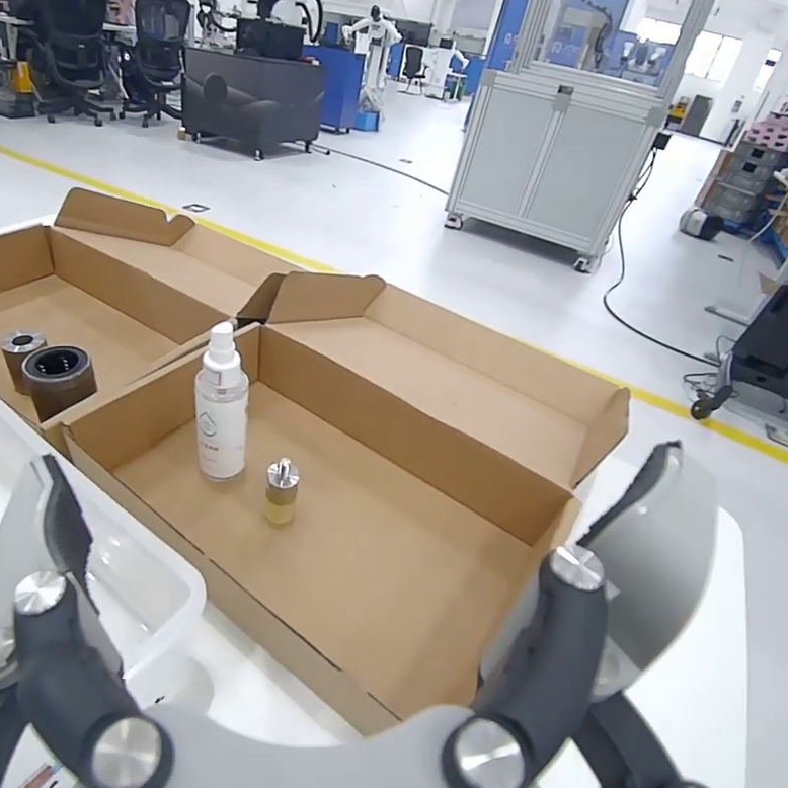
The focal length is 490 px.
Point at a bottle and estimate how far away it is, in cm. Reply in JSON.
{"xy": [222, 409], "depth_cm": 36.0}
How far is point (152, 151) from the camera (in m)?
3.178
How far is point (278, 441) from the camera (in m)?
0.451
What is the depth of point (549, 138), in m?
2.186
